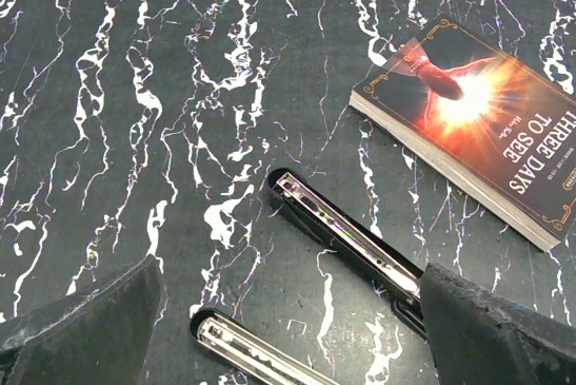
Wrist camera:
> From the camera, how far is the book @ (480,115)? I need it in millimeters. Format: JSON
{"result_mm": 400}
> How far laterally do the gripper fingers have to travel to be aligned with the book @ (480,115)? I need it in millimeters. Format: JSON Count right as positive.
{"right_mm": 167}
